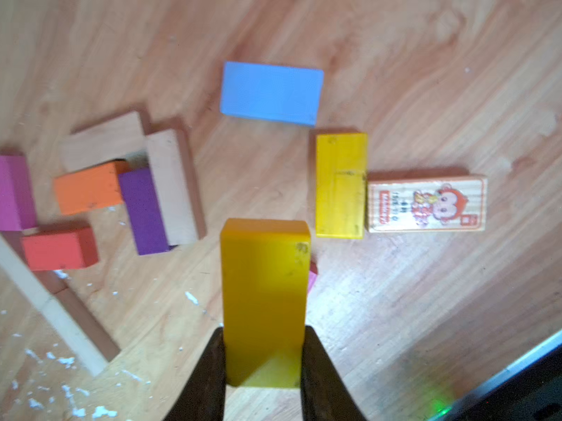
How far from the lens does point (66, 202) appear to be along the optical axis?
17.8 centimetres

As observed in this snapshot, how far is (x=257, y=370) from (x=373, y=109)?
0.15 meters

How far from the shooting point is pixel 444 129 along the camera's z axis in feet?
0.48

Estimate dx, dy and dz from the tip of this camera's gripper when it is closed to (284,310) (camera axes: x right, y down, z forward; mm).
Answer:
(7, -18, -17)

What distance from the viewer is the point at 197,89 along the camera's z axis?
0.534ft

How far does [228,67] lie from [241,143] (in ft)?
0.14

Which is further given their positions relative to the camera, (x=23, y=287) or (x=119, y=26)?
(x=23, y=287)

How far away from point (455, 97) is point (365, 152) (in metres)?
0.06

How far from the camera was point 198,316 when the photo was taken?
0.639 feet

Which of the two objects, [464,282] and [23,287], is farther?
[23,287]

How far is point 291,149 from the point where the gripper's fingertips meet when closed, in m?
0.11

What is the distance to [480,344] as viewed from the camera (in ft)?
0.55

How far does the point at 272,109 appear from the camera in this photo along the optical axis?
144 millimetres

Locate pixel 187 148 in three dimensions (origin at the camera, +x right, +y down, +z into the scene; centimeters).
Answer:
(-7.0, -4.3, 16.9)

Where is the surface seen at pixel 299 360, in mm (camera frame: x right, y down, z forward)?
(6, 49, 84)

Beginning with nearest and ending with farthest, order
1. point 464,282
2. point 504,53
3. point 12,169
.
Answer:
point 504,53 < point 464,282 < point 12,169

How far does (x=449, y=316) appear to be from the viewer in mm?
167

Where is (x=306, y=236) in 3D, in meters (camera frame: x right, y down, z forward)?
(0.008, 0.007, 0.073)

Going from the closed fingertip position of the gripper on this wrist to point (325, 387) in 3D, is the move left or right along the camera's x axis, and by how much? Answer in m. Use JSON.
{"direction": "right", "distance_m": 0.018}

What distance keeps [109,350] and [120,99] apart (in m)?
0.20

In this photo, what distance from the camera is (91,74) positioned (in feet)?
0.56

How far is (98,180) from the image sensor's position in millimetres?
170

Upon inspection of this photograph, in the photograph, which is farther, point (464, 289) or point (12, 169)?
point (12, 169)

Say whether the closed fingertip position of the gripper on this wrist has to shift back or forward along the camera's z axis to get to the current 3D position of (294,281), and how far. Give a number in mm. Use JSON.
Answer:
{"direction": "back", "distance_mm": 20}

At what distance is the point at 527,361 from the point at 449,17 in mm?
204

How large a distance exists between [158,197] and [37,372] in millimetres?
249

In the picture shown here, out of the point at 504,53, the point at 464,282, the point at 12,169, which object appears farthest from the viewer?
the point at 12,169
